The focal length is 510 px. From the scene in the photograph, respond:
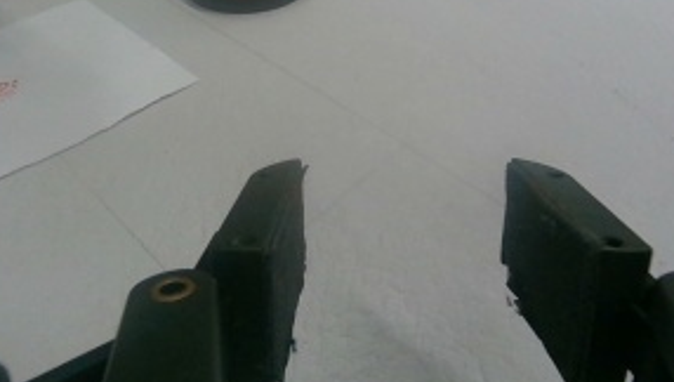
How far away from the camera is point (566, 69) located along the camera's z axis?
218 millimetres

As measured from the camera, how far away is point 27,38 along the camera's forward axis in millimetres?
243

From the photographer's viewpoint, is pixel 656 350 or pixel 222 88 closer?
pixel 656 350

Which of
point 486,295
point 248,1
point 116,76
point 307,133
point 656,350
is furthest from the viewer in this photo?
point 248,1

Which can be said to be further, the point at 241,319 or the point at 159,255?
the point at 159,255

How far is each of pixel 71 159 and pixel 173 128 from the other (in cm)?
3.7

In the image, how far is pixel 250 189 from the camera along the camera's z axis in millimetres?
90

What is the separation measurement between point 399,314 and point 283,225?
76 mm

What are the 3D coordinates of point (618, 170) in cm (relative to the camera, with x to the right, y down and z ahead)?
(10.2, -0.7, 18.0)

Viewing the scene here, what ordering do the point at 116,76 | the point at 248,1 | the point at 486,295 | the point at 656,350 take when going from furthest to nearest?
the point at 248,1, the point at 116,76, the point at 486,295, the point at 656,350

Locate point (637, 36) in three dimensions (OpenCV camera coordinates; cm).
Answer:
(14.3, -7.4, 23.4)

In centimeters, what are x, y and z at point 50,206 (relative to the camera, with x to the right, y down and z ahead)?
(-9.6, 0.5, 17.6)

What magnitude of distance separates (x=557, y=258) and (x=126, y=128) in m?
0.171

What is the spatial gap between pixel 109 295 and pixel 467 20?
7.76 inches

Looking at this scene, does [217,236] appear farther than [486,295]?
No

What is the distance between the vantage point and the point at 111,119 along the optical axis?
0.670 feet

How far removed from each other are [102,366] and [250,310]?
2.0 cm

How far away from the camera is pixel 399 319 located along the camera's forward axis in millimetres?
145

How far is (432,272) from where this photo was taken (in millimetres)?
155

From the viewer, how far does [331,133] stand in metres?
0.196

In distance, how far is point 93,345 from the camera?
143 millimetres

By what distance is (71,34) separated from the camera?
24.4 centimetres

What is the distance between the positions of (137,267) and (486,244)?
0.354 ft
